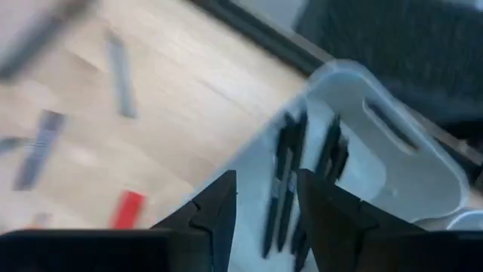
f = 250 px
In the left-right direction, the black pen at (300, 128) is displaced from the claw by 4.8 cm right.
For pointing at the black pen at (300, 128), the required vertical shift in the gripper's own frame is down.
